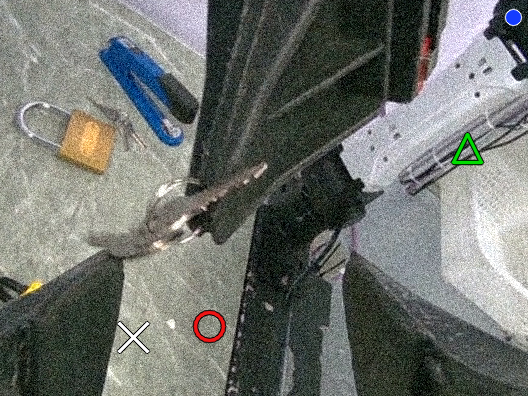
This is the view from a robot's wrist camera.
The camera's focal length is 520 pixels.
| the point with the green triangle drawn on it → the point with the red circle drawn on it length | 22 inches |
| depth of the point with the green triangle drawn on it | 34 inches |
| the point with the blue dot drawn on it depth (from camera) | 18 inches |
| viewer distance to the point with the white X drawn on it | 19 inches |
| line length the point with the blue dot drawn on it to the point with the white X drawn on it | 18 inches |
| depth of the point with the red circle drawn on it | 21 inches |
